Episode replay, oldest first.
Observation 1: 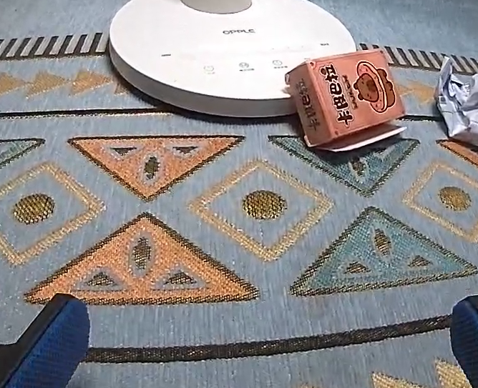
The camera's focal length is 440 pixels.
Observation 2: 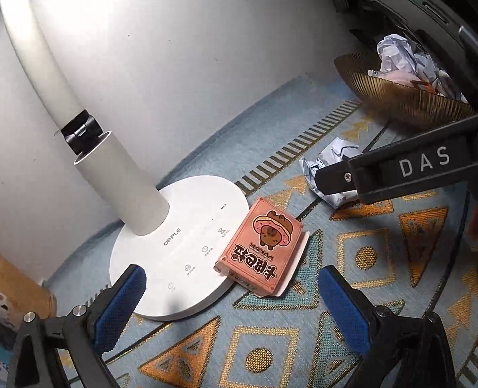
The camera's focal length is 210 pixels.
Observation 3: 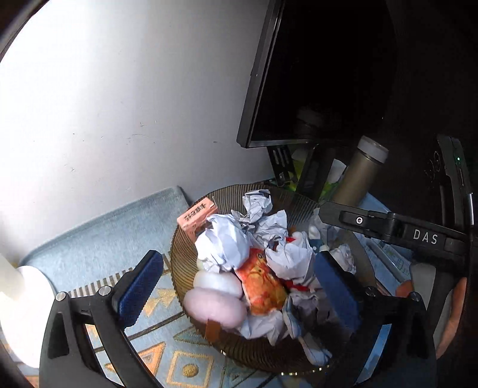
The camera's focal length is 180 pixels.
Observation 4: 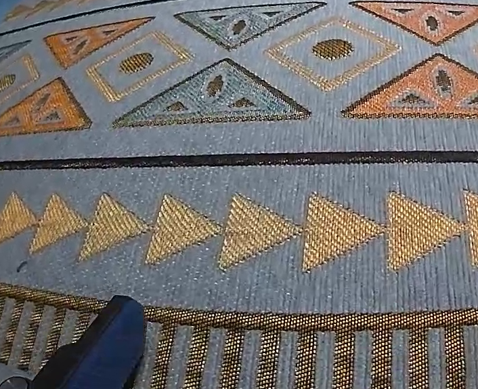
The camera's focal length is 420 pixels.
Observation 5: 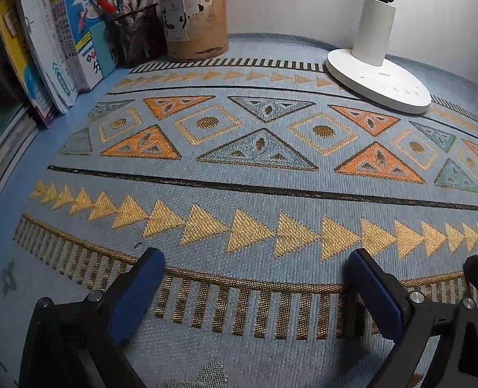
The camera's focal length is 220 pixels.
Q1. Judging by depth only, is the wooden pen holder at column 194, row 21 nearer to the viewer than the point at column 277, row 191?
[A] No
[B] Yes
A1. A

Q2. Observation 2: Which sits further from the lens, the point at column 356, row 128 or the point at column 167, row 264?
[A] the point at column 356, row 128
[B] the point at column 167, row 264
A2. A

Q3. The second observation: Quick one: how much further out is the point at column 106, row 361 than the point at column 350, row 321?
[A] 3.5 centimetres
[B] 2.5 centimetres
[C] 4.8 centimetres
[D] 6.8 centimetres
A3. C

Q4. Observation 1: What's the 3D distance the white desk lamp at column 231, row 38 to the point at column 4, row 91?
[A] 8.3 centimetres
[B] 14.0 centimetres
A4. B

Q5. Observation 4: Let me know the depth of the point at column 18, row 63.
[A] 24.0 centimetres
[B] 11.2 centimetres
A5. A

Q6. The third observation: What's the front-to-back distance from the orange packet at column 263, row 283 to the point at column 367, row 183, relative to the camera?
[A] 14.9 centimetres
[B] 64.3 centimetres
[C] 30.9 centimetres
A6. A

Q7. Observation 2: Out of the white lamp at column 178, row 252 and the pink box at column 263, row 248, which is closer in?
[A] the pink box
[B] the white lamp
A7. A

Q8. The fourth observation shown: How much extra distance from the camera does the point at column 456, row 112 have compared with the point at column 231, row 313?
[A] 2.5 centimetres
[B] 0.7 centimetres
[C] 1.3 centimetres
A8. A

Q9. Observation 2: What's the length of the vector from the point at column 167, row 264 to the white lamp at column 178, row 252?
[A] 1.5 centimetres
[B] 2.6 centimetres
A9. A

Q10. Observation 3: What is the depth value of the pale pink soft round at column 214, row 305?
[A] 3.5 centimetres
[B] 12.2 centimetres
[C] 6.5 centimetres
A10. B

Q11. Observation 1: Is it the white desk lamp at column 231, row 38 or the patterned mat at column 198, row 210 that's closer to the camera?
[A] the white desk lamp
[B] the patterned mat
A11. B

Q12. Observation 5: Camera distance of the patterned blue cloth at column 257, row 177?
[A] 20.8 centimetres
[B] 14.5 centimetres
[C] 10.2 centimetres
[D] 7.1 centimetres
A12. B

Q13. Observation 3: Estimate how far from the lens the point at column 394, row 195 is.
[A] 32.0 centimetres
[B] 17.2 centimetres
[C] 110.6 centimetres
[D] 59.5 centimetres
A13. A

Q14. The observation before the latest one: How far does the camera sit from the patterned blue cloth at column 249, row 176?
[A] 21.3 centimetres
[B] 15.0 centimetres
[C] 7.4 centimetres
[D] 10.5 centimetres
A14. B

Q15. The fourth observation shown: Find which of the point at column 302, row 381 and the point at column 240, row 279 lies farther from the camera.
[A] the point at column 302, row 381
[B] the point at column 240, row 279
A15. B

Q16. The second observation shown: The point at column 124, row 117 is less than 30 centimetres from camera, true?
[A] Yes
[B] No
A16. A

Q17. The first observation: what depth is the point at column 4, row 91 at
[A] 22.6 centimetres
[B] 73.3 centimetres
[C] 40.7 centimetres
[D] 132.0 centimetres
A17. A

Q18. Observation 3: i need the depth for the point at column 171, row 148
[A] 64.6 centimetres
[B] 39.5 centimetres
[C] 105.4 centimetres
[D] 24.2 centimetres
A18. D

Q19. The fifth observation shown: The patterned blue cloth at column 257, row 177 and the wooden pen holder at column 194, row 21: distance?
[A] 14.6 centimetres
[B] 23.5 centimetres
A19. B

